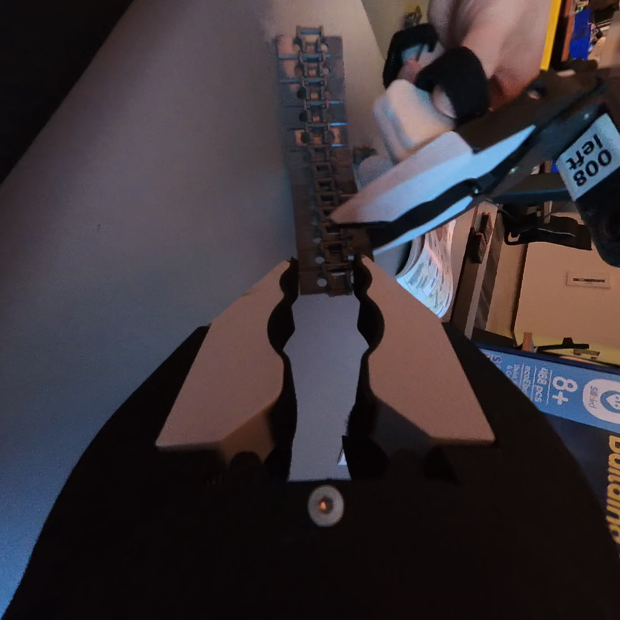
How much further from the lens than pixel x=562, y=458 is the blue box at pixel x=603, y=460?
23.4cm
23cm: is pixel x=496, y=113 farther than that from the camera?
no
Roughly how far is the track strip at pixel x=315, y=141 from the blue box at pixel x=603, y=460 in the actual scene?
38.9cm
farther from camera: pixel x=217, y=278 or pixel x=63, y=80?
pixel x=217, y=278
What depth would a depth sensor at the camera report for the track strip at pixel x=315, y=141?
15.8cm
